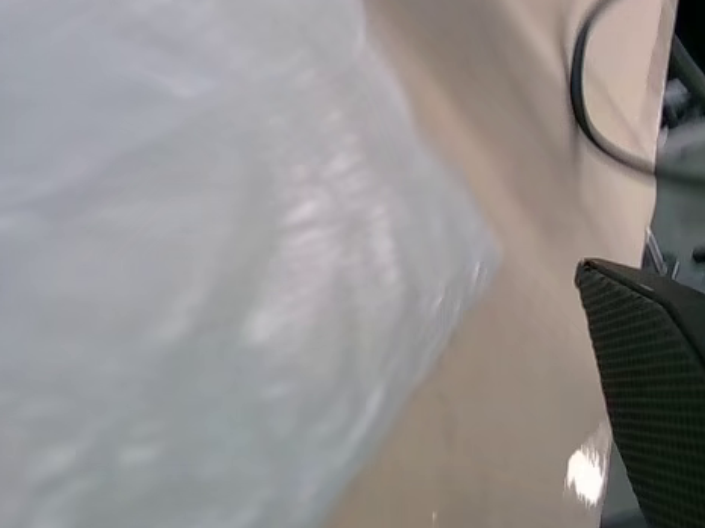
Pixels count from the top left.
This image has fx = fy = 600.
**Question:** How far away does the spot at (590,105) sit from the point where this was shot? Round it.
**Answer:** 0.28 m from the camera.

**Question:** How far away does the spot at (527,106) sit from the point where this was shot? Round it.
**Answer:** 0.24 m from the camera.

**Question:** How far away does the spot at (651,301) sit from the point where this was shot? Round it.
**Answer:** 0.08 m from the camera.

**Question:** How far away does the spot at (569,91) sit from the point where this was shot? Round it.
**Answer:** 0.27 m from the camera.

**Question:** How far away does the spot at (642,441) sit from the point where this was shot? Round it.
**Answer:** 0.08 m from the camera.

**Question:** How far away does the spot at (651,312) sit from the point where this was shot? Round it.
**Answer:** 0.08 m from the camera.

